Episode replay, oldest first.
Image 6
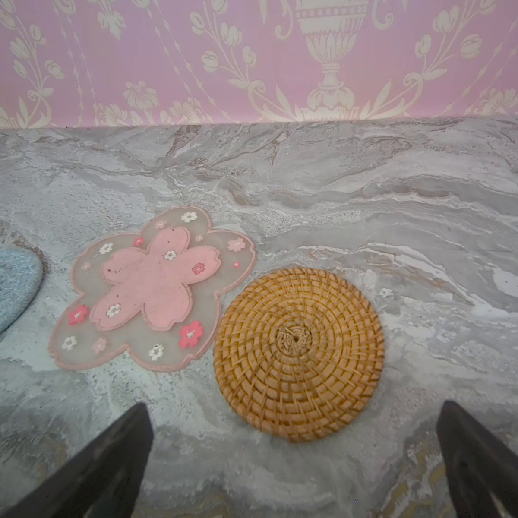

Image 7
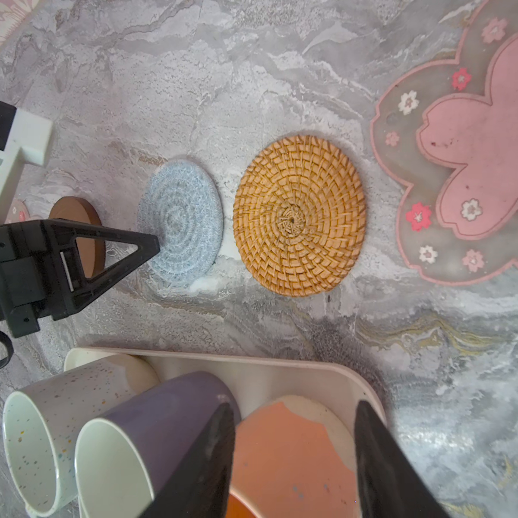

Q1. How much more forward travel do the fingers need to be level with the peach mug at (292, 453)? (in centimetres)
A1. ~2.9 centimeters

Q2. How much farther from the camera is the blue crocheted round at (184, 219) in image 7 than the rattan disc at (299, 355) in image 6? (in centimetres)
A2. 8.6 centimeters

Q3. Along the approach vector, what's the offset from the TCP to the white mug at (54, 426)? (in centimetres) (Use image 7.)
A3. ~7.1 centimeters

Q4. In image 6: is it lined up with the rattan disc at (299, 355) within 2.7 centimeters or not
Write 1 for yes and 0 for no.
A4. 0

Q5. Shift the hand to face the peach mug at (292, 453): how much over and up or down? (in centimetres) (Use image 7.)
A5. 0.2 centimeters to the right; 6.6 centimeters down

